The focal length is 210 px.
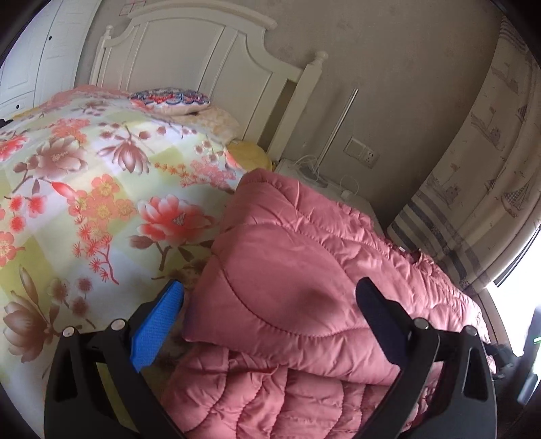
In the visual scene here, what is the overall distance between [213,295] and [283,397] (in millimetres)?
77

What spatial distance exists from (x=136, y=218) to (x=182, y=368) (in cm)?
15.1

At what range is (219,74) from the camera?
792 millimetres

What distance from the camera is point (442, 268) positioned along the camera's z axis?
566 millimetres

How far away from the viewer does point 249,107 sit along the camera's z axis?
0.87 metres

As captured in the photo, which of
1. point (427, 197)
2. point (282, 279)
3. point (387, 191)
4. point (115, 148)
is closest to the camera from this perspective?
point (282, 279)

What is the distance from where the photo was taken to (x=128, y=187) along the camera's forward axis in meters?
0.19

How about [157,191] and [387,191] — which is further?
[387,191]

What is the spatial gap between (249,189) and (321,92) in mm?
870

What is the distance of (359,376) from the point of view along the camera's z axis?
0.317 feet

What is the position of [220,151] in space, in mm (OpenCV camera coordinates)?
(-85, -124, 340)

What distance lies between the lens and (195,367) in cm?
8.7

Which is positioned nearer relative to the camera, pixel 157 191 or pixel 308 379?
pixel 308 379

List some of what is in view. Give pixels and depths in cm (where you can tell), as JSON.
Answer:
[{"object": "headboard", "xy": [202, 57], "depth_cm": 74.6}, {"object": "curtain", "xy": [490, 142]}]

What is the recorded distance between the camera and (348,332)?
0.10 meters

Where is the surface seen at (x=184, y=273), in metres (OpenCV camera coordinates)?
(-0.072, 0.043, 0.165)

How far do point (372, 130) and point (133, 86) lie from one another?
1.35 metres

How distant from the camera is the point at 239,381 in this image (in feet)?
0.29
